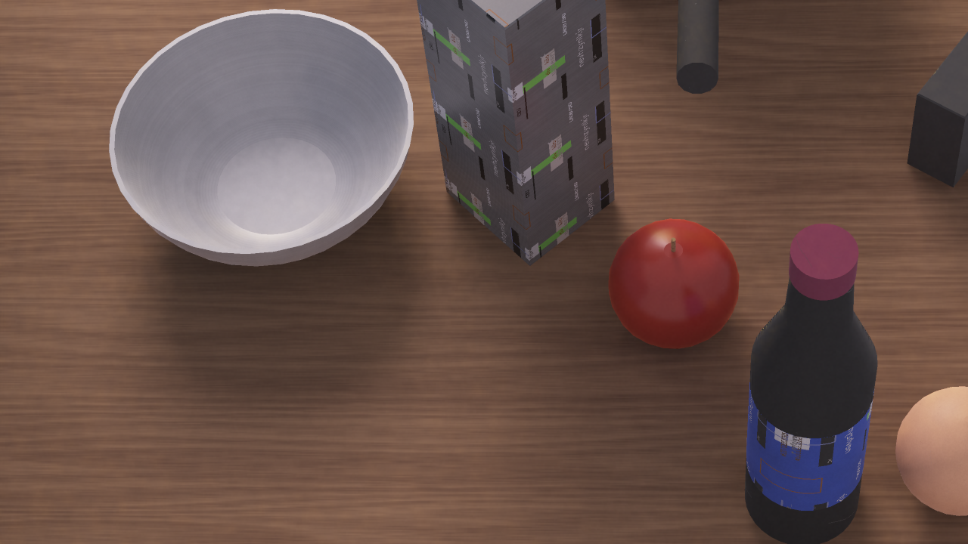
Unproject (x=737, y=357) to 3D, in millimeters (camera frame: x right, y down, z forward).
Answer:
(140, 47, 1212)

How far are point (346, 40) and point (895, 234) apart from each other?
1.110 ft

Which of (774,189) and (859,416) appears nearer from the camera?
(859,416)

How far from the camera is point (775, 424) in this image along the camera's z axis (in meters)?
1.053

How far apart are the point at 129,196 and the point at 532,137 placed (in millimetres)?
235

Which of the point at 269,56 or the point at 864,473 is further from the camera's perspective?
the point at 269,56

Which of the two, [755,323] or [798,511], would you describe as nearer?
[798,511]

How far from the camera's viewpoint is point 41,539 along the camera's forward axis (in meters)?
1.182

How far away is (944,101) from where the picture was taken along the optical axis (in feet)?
3.988

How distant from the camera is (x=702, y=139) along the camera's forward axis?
129.6cm

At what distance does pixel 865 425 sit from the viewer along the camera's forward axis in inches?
42.00

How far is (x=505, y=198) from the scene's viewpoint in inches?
48.02

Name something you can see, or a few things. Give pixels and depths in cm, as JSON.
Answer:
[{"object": "bowl", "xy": [262, 136], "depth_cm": 131.7}]

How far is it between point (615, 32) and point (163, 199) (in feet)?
0.971

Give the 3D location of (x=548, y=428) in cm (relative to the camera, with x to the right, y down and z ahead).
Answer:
(3.5, 8.5, 119.6)

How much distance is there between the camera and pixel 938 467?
1.104 metres

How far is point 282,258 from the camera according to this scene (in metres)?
1.213

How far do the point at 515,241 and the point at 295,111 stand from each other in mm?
169
